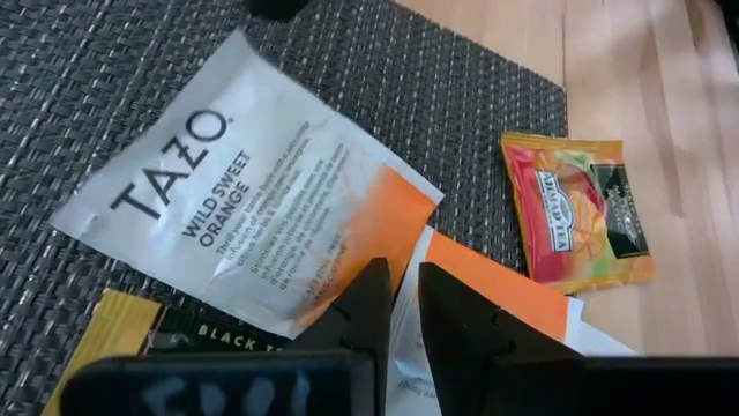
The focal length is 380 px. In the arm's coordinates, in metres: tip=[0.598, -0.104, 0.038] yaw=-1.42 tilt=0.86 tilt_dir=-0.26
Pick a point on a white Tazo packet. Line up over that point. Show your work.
White Tazo packet: at (249, 190)
Spot straight below the gripper: (401, 279)
Offset right in the picture: about -0.046 m
Offset up in the picture: about 0.020 m
Picture right, in the arm's axes = (cos(yaw), sin(yaw)) = (cos(-1.42), sin(-1.42)) = (0.150, -0.989)
Picture up, in the arm's axes = (-sin(yaw), cos(yaw)) = (0.989, 0.150)
Move = offset right * picture right + offset up * picture up = -0.046 * (0.150, -0.989) + 0.020 * (0.989, 0.150) = (0.013, 0.048) m
New position = tip + move = (0.598, -0.104) + (0.013, 0.048) = (0.611, -0.056) m
Length of the move = sqrt(0.013^2 + 0.048^2) = 0.050 m
Lined up to begin with (within 0.02 m)? 0.050 >= 0.02, so no
